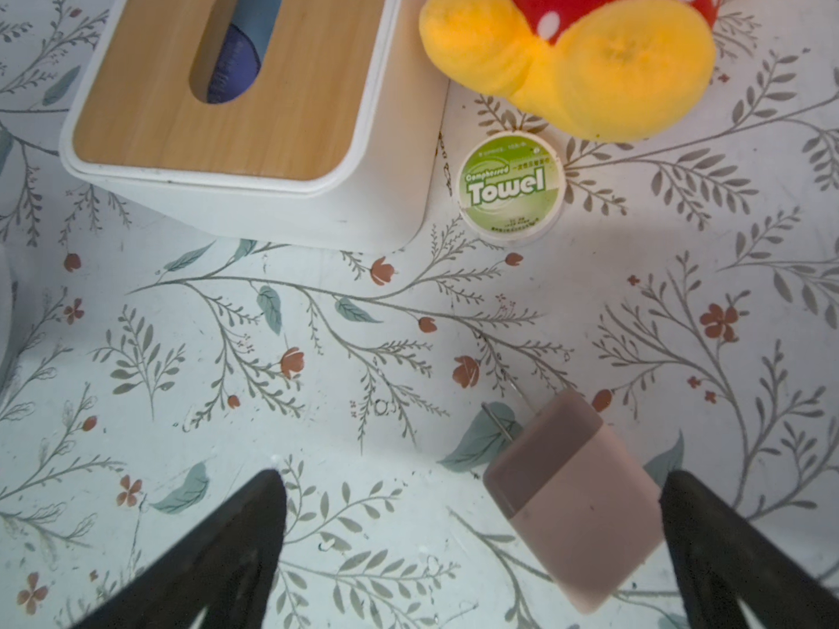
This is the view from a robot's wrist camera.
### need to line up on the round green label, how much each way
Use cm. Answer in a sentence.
Move 1.3 cm to the right and 4.4 cm up to align with the round green label.

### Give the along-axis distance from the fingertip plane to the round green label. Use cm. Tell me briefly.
9.6 cm.

